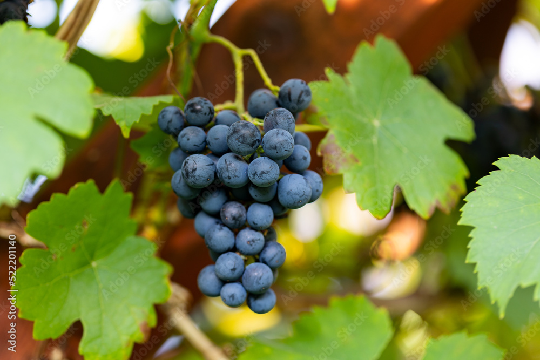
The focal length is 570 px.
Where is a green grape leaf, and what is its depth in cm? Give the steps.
Location: (392, 133)
Opposite edges: (348, 65), (445, 210)
Apparent size = sqrt((445 - 348)^2 + (210 - 65)^2) = 174 px
Actual size ≈ 9.9 cm
Depth = focal length * actual size / apparent size = 570 * 9.9 / 174 = 32.4 cm
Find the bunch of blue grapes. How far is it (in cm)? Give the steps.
Location: (242, 187)
Opposite edges: (238, 305), (253, 92)
Apparent size = sqrt((253 - 238)^2 + (305 - 92)^2) = 214 px
Actual size ≈ 9.5 cm
Depth = focal length * actual size / apparent size = 570 * 9.5 / 214 = 25.3 cm
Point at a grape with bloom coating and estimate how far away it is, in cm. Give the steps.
Location: (243, 137)
Opposite edges: (235, 122), (252, 153)
Apparent size = sqrt((252 - 235)^2 + (153 - 122)^2) = 35 px
Actual size ≈ 1.5 cm
Depth = focal length * actual size / apparent size = 570 * 1.5 / 35 = 24.4 cm
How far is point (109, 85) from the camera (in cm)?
42.6
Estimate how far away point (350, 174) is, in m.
0.293
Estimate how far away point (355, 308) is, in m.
0.344
